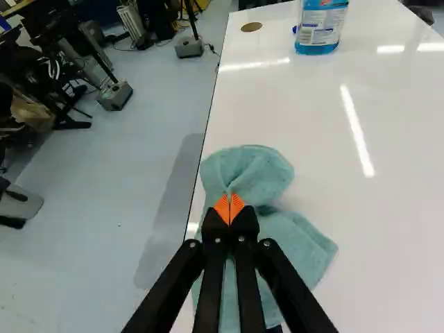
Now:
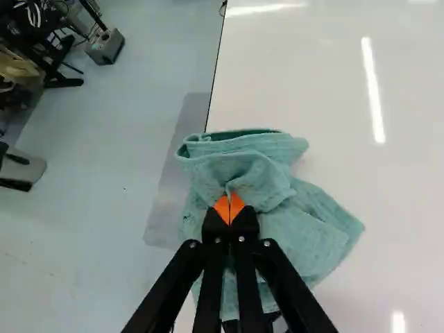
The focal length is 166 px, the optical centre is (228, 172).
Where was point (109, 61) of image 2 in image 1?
[117, 108]
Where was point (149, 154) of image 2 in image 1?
[146, 190]
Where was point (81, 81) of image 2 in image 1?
[89, 124]
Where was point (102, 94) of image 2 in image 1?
[107, 136]
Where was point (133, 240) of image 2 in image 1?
[122, 282]
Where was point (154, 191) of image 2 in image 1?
[148, 228]
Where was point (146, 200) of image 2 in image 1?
[139, 238]
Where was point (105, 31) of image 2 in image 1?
[116, 83]
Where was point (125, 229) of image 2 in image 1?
[115, 269]
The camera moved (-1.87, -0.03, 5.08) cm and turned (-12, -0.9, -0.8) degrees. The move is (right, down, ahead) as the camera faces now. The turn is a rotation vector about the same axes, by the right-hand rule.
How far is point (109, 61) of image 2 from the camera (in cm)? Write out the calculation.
In image 1: (117, 108)
Lens distortion: small
Without the rotation = (117, 108) rotated by (12, 0.9, 0.8) degrees = (110, 63)
Disparity in y = 63 - 61 = 2 px, too small to triangulate
Estimated depth ≈ 166.2 cm
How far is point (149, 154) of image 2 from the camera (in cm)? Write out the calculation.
In image 1: (146, 190)
Lens distortion: small
Without the rotation = (146, 190) rotated by (12, 0.9, 0.8) degrees = (149, 154)
Disparity in x = 149 - 149 = 0 px, too small to triangulate
Estimated depth ≈ 121.2 cm
